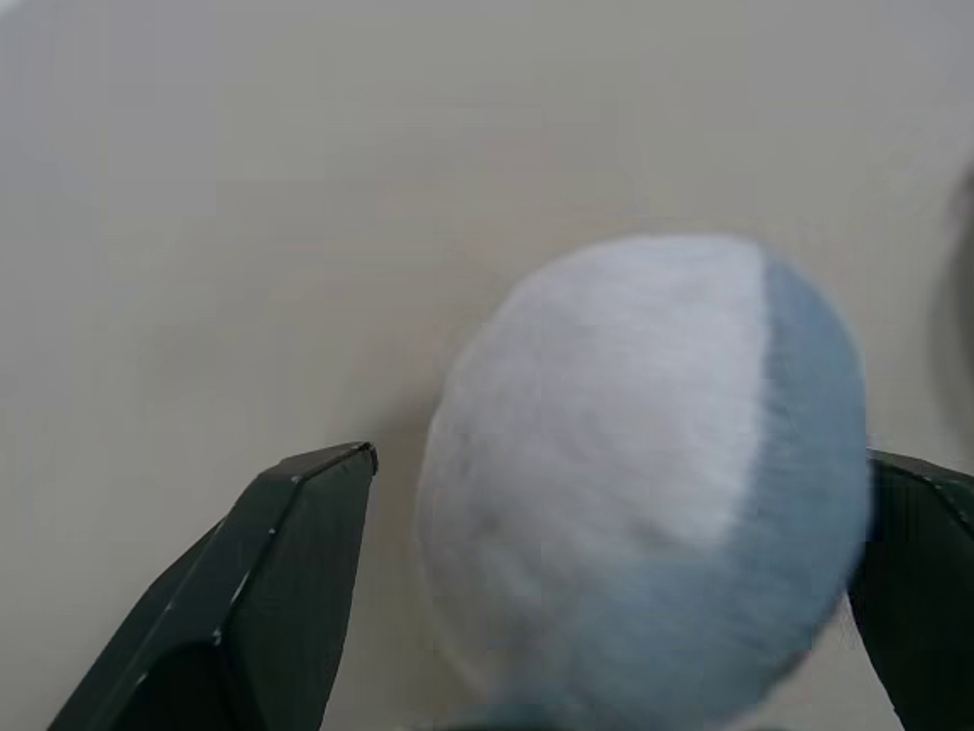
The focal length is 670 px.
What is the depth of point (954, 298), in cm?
14.7
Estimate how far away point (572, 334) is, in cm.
8.5
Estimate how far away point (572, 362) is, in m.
0.082
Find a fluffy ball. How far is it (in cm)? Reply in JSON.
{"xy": [651, 491], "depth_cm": 7.2}
